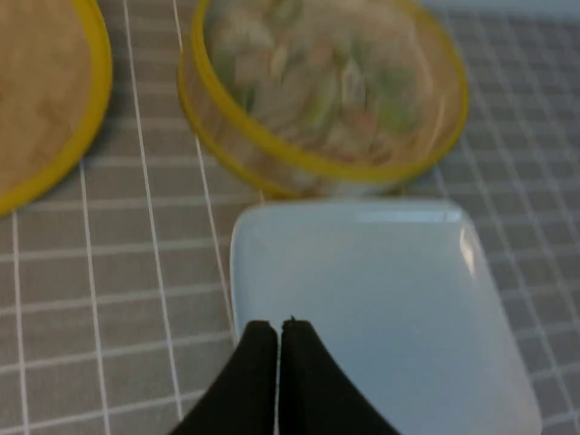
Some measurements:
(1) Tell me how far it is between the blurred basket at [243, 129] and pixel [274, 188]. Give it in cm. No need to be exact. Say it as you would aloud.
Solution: Six centimetres.
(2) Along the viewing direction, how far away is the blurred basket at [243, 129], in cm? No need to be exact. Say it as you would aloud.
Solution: Forty-one centimetres.
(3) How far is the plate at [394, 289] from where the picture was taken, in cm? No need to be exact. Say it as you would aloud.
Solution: Forty-six centimetres.
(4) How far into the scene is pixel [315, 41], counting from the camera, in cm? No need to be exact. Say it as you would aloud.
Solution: Fifty-two centimetres.
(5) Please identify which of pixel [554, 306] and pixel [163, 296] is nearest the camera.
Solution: Pixel [163, 296].
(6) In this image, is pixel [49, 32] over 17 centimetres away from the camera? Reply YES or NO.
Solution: YES.
